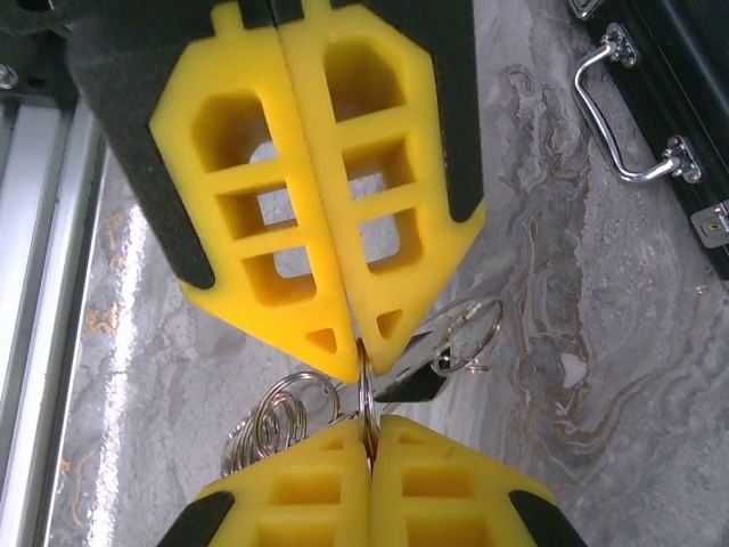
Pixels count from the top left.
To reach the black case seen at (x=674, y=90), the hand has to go right.
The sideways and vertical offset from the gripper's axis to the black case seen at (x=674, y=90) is 210 millimeters to the right and 57 millimeters up.
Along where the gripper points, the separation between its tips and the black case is 253 millimeters.
